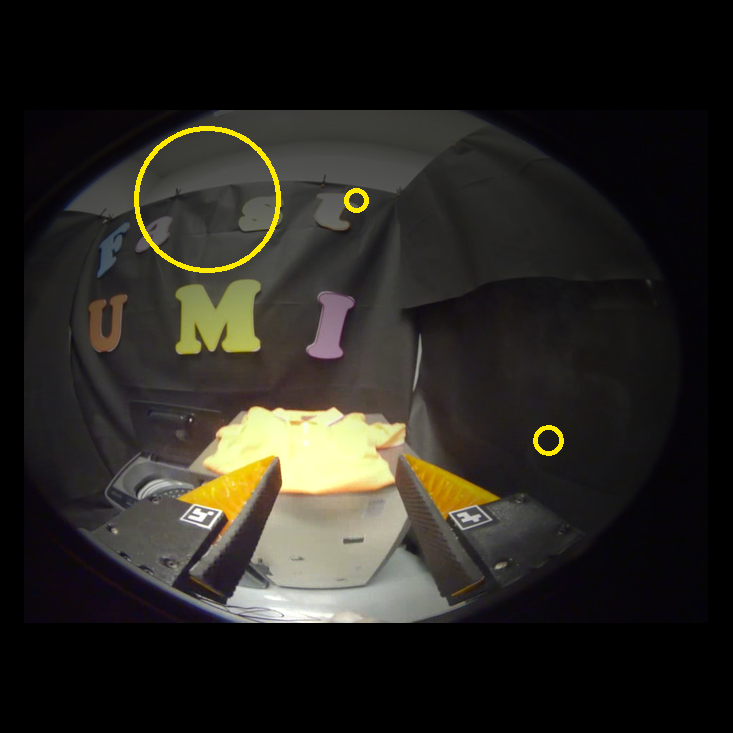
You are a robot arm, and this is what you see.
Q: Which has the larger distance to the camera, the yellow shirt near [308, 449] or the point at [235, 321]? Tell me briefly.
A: The point at [235, 321] is more distant.
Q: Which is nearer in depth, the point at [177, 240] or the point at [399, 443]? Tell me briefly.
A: It's the point at [399, 443].
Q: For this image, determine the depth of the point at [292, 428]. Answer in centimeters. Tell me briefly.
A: Maybe 40.2 cm.
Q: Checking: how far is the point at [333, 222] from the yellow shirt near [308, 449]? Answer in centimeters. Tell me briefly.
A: 94.1 cm
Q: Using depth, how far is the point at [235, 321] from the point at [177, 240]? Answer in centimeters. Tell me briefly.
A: Around 55.8 cm.
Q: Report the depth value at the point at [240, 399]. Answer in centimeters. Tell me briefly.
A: About 80.3 cm from the camera.
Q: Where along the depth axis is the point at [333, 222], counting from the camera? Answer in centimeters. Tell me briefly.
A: 76.1 cm from the camera.
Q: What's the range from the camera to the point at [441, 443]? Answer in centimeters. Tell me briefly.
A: The depth is 73.4 cm.
